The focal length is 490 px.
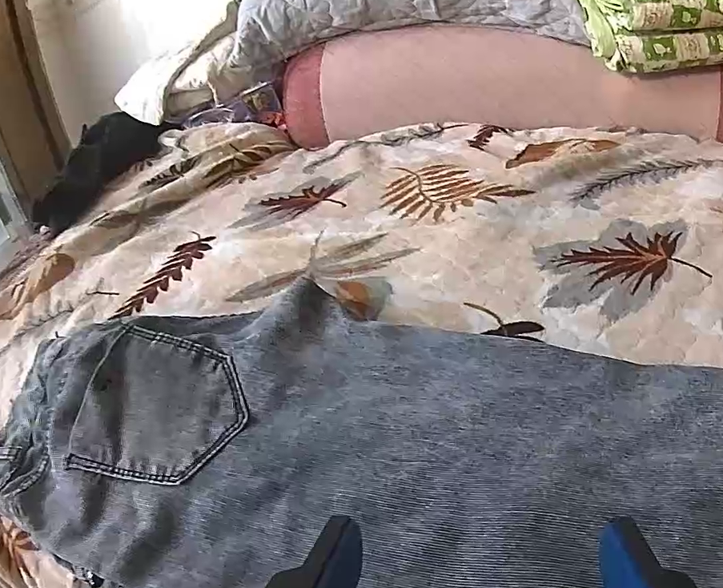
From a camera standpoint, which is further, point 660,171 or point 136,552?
point 660,171

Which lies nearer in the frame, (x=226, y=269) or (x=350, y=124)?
(x=226, y=269)

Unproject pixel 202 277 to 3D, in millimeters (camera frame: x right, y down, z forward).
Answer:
(-167, -22, 498)

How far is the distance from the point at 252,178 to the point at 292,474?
1.825 ft

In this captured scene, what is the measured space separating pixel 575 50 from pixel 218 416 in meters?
0.660

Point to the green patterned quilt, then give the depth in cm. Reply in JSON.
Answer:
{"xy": [706, 2], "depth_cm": 43.5}

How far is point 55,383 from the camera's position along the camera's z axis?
1.100 feet

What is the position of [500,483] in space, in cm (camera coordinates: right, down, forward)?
(6.6, 9.1, 21.8)

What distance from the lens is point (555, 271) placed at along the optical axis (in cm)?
36.9

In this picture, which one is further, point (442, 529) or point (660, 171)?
point (660, 171)

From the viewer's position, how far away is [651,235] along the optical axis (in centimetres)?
38.2

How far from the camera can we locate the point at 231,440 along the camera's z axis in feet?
0.931

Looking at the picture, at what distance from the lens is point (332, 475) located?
0.824 ft

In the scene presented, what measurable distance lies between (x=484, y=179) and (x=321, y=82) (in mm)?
399

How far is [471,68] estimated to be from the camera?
682mm

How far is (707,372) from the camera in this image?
232 millimetres

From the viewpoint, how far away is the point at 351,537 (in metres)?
0.101

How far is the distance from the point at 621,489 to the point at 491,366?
0.109 metres
